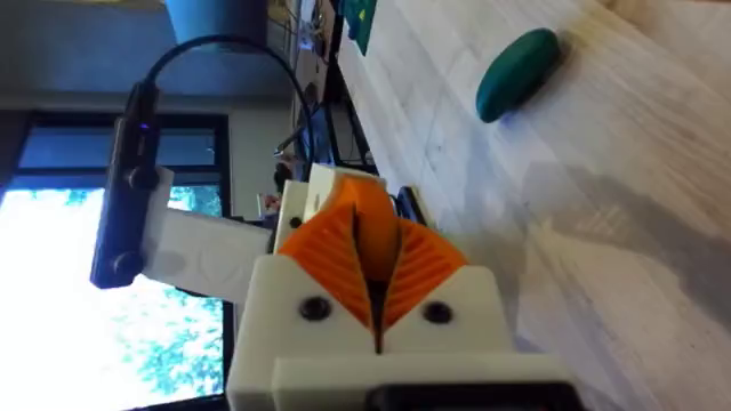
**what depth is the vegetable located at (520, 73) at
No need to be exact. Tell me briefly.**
The camera sees the vegetable located at (520, 73) at a depth of 0.30 metres.

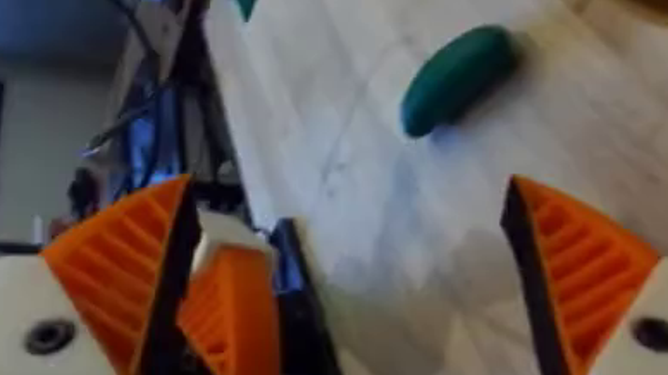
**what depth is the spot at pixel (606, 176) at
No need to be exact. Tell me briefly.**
The camera sees the spot at pixel (606, 176) at a depth of 0.28 metres.

